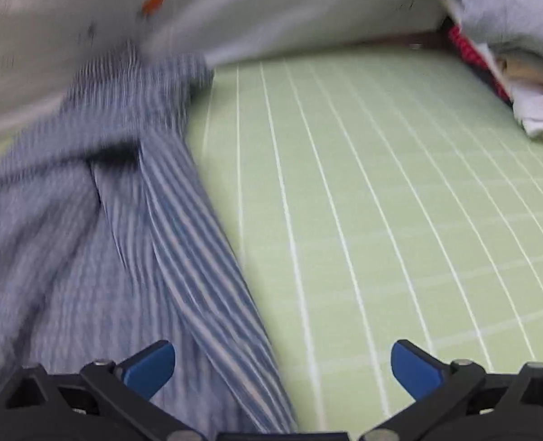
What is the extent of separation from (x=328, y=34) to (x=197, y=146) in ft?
0.969

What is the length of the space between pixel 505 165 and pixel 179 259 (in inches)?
14.02

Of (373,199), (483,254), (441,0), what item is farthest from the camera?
(441,0)

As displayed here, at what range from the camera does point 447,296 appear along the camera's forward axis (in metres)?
0.221

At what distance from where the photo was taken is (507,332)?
0.633ft

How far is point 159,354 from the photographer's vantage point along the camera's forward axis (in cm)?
10.6

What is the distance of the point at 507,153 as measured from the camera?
327 mm

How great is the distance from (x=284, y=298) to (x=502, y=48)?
372mm

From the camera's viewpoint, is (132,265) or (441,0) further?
(441,0)

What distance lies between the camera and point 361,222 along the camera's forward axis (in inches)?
10.93

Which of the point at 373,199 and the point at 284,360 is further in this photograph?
the point at 373,199

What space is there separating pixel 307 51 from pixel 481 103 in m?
0.294

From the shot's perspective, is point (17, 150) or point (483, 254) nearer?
point (483, 254)

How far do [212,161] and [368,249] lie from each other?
194 millimetres

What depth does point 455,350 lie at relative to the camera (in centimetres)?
19.2

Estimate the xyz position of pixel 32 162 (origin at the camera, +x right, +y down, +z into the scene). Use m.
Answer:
(-0.330, -0.092, 0.376)

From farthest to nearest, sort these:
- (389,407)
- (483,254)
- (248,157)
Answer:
(248,157) → (483,254) → (389,407)

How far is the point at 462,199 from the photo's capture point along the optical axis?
0.284m

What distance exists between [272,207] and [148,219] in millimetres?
115

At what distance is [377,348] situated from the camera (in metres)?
0.202

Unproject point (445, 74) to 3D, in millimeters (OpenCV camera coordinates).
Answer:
(292, -261, 483)

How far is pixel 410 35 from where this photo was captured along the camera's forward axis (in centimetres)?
49.6

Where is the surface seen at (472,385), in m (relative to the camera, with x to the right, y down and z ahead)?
(0.050, 0.040, 0.066)
